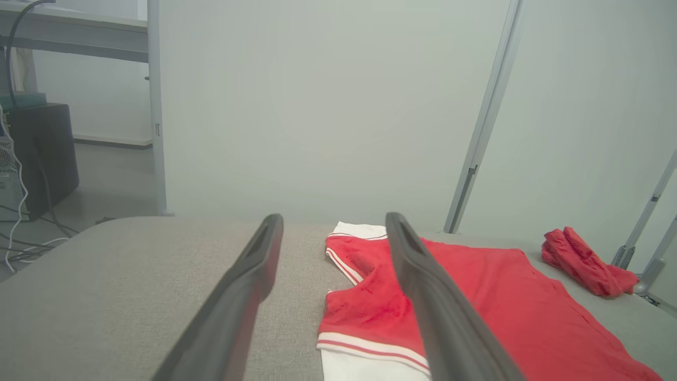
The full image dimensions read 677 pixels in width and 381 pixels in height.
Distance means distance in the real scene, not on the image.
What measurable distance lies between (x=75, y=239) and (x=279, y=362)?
42.7 centimetres

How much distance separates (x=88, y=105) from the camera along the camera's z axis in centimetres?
247.5

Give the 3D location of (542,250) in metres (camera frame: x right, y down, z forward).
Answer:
(0.445, 0.107, 0.555)

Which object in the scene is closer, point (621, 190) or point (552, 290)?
point (552, 290)

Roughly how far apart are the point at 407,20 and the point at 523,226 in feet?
2.93

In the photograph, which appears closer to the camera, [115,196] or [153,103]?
[153,103]

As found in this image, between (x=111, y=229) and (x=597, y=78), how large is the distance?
4.782 ft

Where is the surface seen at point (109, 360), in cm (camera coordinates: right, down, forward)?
(-20.7, 14.4, 22.2)

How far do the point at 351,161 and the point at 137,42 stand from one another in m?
0.69

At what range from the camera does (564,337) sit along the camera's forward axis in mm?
326

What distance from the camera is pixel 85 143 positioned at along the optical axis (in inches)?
95.55

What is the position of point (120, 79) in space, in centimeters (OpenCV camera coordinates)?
(-212.5, -118.7, 244.3)

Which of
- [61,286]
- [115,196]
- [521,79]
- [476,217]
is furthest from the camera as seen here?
[115,196]

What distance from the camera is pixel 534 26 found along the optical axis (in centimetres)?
77.5

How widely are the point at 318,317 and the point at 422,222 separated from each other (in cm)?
74.5

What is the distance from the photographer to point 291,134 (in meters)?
0.79

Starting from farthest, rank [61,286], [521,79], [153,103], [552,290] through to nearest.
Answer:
[521,79], [153,103], [552,290], [61,286]

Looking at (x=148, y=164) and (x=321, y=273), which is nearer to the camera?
(x=321, y=273)

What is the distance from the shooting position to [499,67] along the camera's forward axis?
2.649ft

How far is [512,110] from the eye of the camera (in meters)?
0.86

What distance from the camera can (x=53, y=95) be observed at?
7.827 ft

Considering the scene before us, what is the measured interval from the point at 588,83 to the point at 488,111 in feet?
1.28

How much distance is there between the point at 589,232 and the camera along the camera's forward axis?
1.11 m
